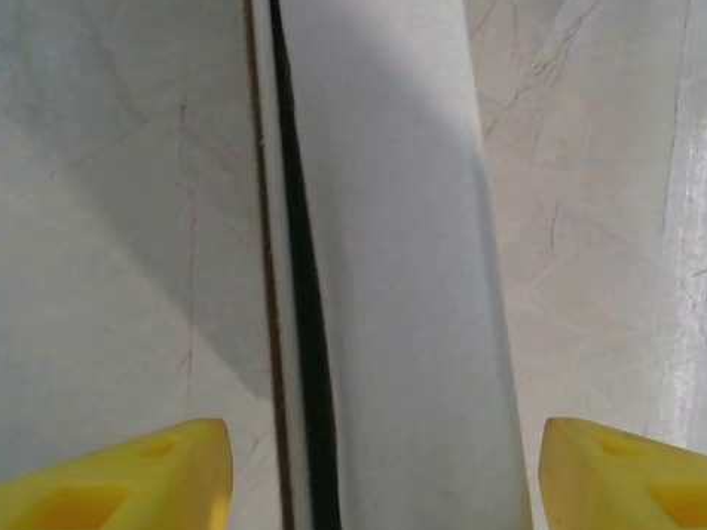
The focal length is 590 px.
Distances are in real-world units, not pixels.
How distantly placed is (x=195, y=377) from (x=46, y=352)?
0.191 ft

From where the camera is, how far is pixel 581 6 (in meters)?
0.21

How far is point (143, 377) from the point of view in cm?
21.7

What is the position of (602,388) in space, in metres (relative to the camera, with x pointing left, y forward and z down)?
(-0.085, 0.196, 0.042)

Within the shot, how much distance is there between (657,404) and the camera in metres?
0.19

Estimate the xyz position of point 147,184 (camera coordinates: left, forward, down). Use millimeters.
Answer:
(79, 227, -31)

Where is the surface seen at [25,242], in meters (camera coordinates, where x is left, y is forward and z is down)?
(0.126, 0.230, -0.009)

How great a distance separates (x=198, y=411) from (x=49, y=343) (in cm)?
6.3

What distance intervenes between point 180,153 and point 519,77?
133mm

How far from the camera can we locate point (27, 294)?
22.7 centimetres

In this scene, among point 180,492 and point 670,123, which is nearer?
point 180,492

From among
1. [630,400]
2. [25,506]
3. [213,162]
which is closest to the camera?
[25,506]

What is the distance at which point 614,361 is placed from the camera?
0.20 m

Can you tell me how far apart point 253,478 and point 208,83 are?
149mm

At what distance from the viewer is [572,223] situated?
0.672 feet

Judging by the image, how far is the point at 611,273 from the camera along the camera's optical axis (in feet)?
0.66

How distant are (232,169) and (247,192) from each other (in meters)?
0.01

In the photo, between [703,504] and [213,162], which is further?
[213,162]

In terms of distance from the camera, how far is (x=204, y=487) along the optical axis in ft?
0.28

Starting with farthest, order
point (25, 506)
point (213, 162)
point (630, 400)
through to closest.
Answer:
point (213, 162)
point (630, 400)
point (25, 506)

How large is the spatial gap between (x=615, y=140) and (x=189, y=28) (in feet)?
0.57

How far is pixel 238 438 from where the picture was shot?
0.21 meters
